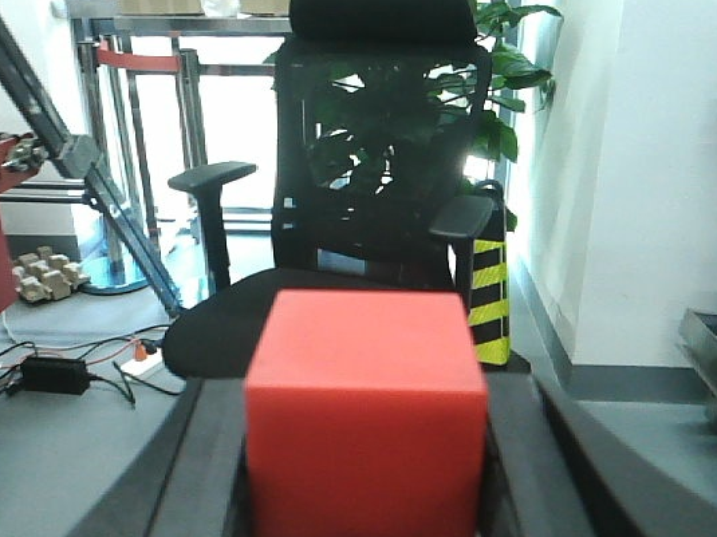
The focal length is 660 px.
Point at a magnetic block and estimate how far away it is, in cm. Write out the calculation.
Position in the image: (365, 389)
Opposite edges: (249, 431), (485, 434)
Size in the image = √((485 - 249)² + (434 - 431)²) = 236 px
Physical size ≈ 3.0 cm
Distance from the camera = focal length · physical size / size in the image = 660 · 3.0 / 236 = 8.4 cm
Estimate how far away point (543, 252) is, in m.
2.051
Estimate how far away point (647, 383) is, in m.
1.736
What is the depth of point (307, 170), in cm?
148.3
